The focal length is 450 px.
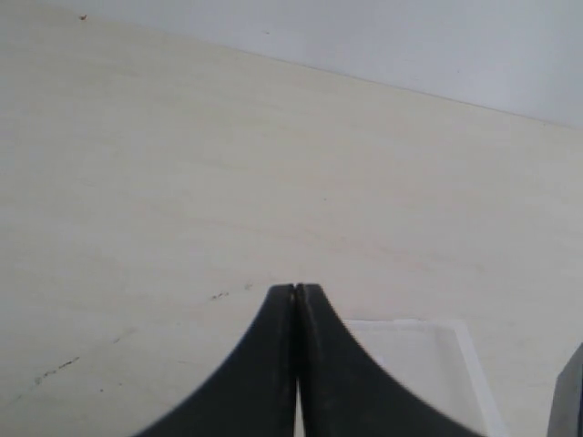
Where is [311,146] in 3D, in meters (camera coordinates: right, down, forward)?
(0.025, -0.059, 0.508)

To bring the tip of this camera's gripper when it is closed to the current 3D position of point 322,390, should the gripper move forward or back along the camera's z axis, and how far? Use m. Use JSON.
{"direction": "back", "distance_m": 0.049}

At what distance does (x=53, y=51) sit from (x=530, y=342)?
0.580 m

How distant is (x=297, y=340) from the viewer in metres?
0.098

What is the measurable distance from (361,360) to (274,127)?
1.483ft

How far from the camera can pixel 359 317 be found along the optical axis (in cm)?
38.0

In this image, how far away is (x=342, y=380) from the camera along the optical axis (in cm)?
7.3

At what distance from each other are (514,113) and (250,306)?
0.486m

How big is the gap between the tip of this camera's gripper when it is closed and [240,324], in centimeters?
24.7

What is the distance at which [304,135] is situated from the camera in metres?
0.518

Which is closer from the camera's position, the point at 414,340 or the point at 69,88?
the point at 414,340

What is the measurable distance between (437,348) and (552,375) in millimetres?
102

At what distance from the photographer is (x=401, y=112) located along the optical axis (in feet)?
1.920

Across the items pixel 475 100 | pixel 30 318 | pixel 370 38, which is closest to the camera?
pixel 30 318

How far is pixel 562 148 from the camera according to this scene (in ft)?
1.989

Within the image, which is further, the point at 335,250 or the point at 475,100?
the point at 475,100

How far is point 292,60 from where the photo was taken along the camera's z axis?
0.605m

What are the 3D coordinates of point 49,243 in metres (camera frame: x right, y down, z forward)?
(-0.194, 0.037, 0.366)

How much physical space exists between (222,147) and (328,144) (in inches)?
4.82

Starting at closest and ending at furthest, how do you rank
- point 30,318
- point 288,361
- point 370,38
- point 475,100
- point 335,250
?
point 288,361, point 30,318, point 335,250, point 370,38, point 475,100

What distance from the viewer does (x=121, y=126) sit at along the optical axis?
1.533 feet

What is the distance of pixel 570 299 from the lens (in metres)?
0.440

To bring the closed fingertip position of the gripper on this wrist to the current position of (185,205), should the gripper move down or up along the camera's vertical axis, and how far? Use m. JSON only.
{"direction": "up", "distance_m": 0.025}

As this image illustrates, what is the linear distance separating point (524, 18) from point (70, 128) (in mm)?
521

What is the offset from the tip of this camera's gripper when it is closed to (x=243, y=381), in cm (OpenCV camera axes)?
(-0.9, -0.2, -4.7)

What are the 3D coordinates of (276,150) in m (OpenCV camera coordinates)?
(-0.015, -0.052, 0.491)

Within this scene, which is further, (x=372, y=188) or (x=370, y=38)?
(x=370, y=38)
